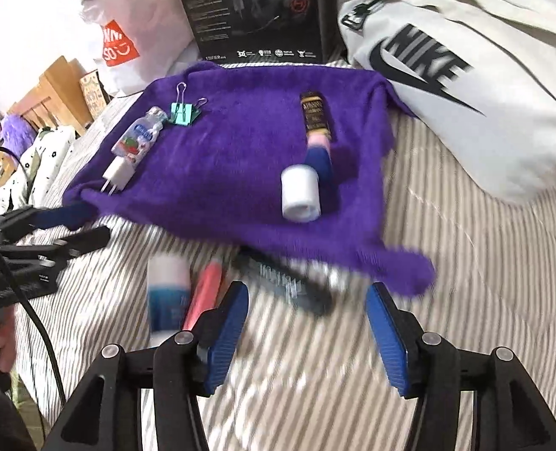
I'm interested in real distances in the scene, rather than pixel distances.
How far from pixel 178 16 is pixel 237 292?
0.428 m

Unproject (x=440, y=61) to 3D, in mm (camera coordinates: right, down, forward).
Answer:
(131, -138, 154)

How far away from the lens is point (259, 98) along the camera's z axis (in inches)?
11.47

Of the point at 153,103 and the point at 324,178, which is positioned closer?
the point at 324,178

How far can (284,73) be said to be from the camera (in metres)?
0.267

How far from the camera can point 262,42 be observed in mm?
313

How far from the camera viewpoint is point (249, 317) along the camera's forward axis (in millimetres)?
185

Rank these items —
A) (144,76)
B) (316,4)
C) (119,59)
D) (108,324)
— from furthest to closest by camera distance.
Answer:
(144,76) → (119,59) → (316,4) → (108,324)

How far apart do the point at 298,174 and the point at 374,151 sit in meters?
0.062

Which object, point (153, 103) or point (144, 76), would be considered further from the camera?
point (144, 76)

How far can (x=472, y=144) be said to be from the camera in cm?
16.8

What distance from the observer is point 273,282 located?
7.20 inches

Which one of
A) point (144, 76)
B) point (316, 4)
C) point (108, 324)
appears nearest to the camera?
point (108, 324)

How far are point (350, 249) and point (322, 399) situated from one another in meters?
0.105

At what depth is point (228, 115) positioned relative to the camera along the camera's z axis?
0.288 metres

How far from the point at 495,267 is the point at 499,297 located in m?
0.026

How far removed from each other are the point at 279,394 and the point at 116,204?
0.221 meters

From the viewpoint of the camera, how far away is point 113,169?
256 mm

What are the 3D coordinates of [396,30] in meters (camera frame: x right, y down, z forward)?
(0.108, -0.190, 0.180)

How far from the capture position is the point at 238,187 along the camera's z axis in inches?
9.22

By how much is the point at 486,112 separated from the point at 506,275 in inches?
5.24

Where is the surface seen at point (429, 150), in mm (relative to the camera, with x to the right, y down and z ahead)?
(148, -75, 219)

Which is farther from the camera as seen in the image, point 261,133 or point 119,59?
point 119,59
